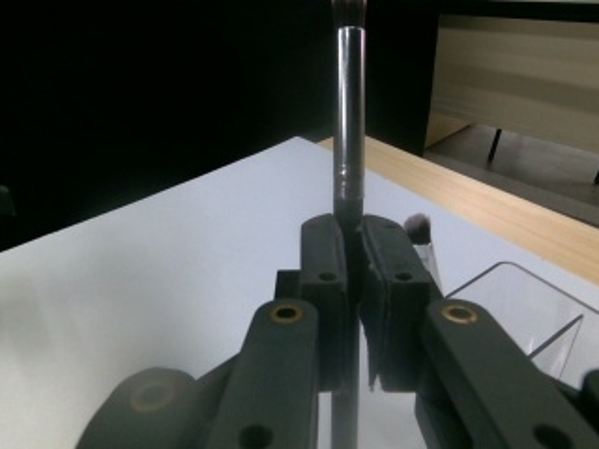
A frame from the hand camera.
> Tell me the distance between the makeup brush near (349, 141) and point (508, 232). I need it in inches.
15.3in
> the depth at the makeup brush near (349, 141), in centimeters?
8.4cm
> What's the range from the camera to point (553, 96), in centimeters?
129.6cm
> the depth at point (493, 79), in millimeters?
1431mm
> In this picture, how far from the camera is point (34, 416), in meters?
0.291m
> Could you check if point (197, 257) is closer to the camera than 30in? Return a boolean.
true
